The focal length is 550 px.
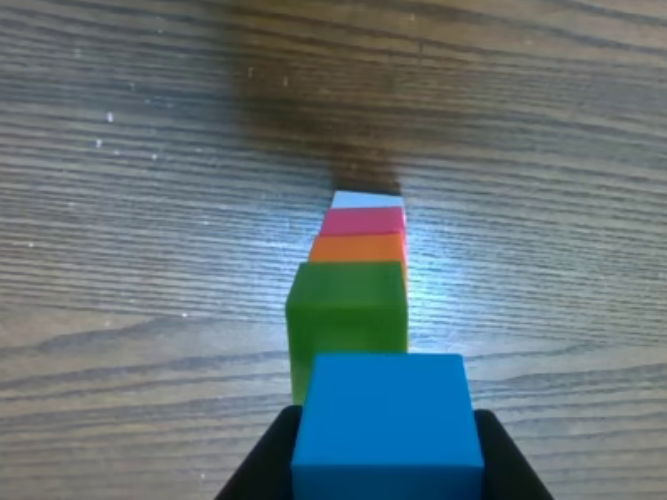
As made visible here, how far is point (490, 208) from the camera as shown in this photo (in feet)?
0.690

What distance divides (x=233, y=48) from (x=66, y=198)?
86 mm

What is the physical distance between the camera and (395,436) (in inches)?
3.19

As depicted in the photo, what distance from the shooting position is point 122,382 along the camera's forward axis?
24.5 centimetres

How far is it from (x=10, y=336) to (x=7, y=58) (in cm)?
11.1

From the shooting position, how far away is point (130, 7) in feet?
0.647

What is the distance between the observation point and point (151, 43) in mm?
200

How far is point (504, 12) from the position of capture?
0.619 ft

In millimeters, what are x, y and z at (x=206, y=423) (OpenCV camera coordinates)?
(-56, 77, 249)

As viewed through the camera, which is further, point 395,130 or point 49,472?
point 49,472

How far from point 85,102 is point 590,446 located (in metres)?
0.255

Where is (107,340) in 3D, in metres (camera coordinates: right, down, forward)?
(-0.094, 0.038, 0.239)

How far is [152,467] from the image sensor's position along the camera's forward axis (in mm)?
259

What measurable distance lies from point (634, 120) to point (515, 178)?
48 millimetres

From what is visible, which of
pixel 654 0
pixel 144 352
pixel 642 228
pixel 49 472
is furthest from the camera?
pixel 49 472

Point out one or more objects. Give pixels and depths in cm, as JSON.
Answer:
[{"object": "green cube", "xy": [348, 323], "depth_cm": 11.9}, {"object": "solid blue cube", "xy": [387, 453], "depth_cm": 7.8}, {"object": "orange cube", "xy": [357, 249], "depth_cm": 14.8}]

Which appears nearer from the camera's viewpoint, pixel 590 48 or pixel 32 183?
pixel 590 48

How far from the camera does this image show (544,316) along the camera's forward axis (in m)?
0.223
